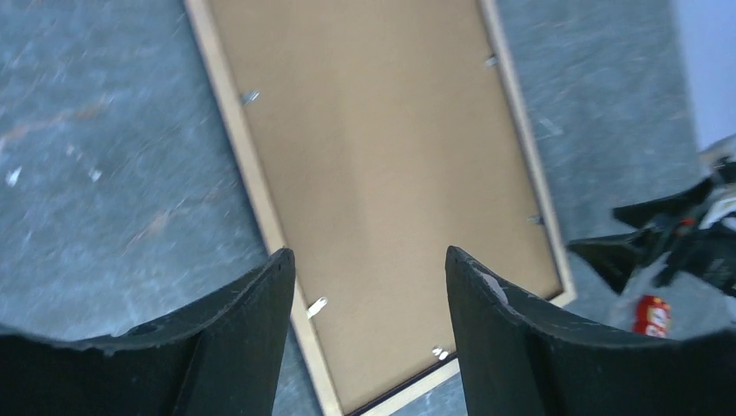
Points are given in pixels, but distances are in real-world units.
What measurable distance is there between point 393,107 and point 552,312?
34.0cm

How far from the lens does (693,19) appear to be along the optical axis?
65.8 cm

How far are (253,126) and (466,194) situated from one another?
240 mm

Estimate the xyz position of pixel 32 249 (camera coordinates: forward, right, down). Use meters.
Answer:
(0.266, -0.245, 0.029)

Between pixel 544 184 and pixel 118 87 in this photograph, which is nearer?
pixel 118 87

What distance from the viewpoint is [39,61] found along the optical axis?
0.275 metres

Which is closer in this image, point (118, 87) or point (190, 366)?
point (190, 366)

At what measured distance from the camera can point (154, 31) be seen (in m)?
0.308

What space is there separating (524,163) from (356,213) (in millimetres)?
239

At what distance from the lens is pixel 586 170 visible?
52.1 centimetres

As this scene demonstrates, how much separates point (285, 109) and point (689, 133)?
695mm

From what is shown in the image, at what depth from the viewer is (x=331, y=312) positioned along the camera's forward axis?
35.5 centimetres

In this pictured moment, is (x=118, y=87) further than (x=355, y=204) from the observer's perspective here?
No

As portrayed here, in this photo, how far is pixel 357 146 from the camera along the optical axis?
1.235ft

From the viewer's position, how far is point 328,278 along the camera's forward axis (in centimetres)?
35.6

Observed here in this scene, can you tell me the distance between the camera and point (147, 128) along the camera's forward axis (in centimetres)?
30.1

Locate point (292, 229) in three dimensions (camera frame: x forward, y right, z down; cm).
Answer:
(34.5, -7.5, 1.8)

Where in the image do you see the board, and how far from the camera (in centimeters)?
(382,155), 38.8 centimeters
